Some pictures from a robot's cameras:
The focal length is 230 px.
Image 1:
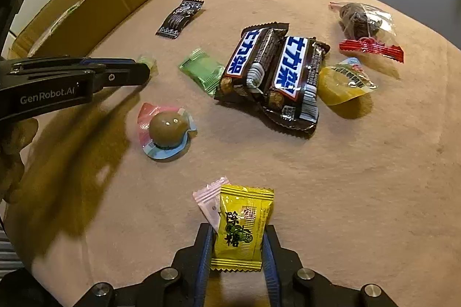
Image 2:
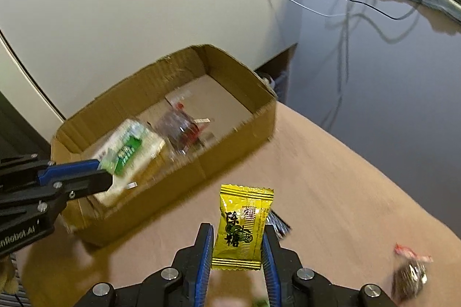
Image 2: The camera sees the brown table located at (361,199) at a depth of 221 mm.
